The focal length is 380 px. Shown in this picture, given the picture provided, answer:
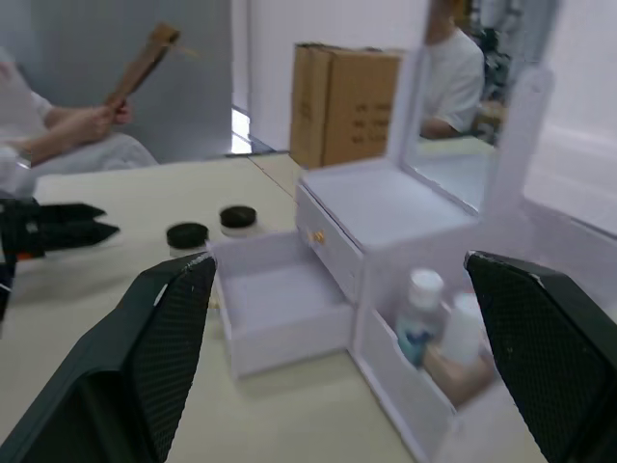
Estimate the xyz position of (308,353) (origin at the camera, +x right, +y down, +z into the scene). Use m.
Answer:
(-0.003, 0.109, 0.326)

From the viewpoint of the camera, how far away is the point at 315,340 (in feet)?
1.050

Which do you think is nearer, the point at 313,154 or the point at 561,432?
the point at 561,432

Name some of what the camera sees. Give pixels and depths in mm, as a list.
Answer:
- seated person (58, 134): 874 mm

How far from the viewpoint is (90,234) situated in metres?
0.401

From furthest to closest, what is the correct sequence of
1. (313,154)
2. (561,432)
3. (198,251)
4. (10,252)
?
(313,154), (198,251), (10,252), (561,432)

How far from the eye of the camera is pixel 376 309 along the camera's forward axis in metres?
0.305

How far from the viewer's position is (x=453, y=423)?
0.712ft

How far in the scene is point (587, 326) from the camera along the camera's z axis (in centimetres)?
6.4

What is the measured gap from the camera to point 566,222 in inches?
12.29

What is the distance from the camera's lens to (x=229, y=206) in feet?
1.777

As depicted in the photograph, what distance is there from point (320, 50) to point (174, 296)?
65.9 centimetres

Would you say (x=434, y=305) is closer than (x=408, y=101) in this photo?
Yes

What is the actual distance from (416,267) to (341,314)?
7.2 centimetres

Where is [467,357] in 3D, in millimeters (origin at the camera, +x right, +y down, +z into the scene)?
(96, 81, 234)

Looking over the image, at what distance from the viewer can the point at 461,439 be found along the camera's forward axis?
0.746ft

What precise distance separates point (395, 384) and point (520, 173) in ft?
0.623

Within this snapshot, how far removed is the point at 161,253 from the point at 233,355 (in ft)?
0.730
